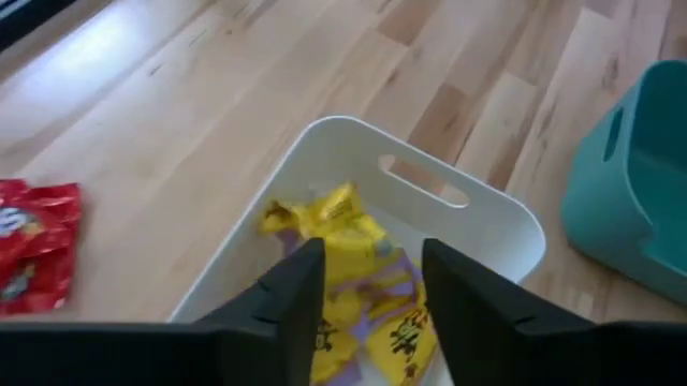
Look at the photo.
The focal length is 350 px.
How big is the gap between the gripper tips and the white tray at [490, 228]? Give it in mm. Tell me briefly.
Answer:
Around 121 mm to the white tray.
how far to the red candy packet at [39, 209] from the fingertips
Give it in mm. Tell me briefly.
Answer:
Something like 230 mm.
